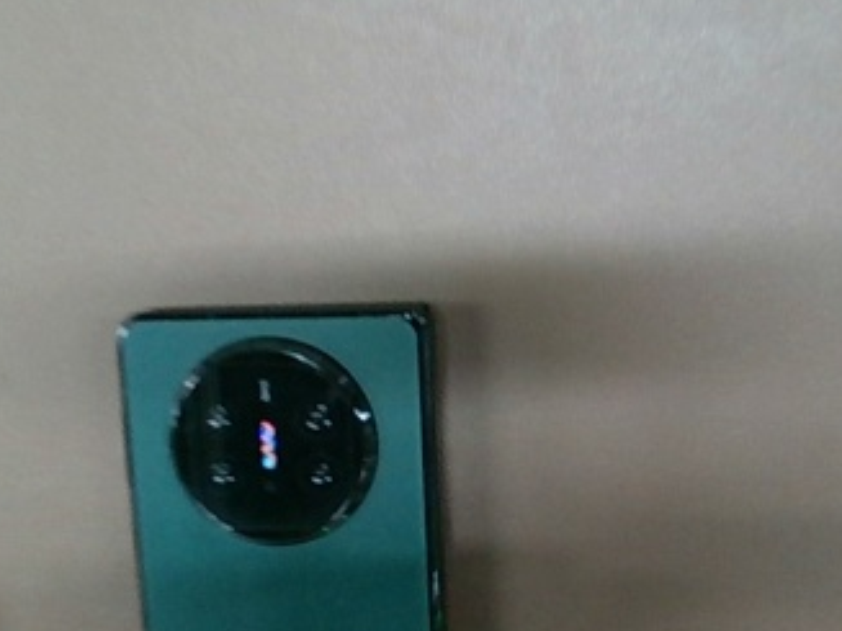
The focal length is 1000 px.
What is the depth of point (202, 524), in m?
0.23
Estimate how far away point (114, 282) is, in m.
0.23
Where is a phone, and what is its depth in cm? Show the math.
Pixel: (279, 423)
Opposite edges: (145, 620), (441, 608)
Span in the image = √((441 − 145)² + (620 − 608)²) = 296 px
Real span ≈ 7.0 cm
Distance = focal length × real span / span in the image = 1000 × 7.0 / 296 = 23.6 cm
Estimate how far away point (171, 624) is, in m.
0.23
